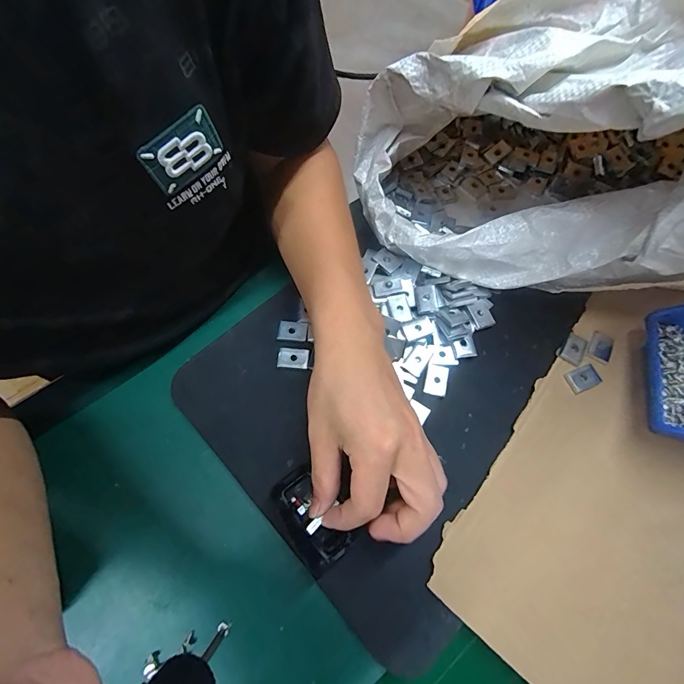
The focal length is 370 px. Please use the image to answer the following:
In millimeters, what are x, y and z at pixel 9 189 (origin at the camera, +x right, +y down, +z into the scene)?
(-147, -67, 161)

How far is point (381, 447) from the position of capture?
0.212 meters

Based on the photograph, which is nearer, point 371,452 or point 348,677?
point 371,452

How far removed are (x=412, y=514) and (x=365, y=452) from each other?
0.171 ft

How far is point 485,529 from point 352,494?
13.1cm

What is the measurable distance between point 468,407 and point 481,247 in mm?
144

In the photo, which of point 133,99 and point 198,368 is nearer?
point 133,99

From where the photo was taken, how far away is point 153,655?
0.256m

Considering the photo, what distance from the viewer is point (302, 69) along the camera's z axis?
8.94 inches

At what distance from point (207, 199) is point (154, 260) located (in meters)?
0.056

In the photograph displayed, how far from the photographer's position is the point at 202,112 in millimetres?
196

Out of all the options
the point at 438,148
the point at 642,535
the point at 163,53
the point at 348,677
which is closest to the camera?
the point at 163,53

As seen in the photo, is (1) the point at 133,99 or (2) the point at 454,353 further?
(2) the point at 454,353

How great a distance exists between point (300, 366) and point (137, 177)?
19.2 cm

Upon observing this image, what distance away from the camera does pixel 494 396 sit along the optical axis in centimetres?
33.3

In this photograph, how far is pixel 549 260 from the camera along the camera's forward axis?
0.322m

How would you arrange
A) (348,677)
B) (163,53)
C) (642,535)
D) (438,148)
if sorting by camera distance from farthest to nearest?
(438,148) → (642,535) → (348,677) → (163,53)

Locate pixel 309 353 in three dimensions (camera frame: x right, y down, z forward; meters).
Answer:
(-0.030, 0.011, 0.339)

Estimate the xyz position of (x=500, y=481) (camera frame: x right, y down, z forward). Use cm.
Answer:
(12.9, 11.3, 29.8)

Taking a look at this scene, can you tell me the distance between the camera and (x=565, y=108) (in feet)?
0.774

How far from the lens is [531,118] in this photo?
256 millimetres

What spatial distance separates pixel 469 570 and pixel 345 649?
105mm

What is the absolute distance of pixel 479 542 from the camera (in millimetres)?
278
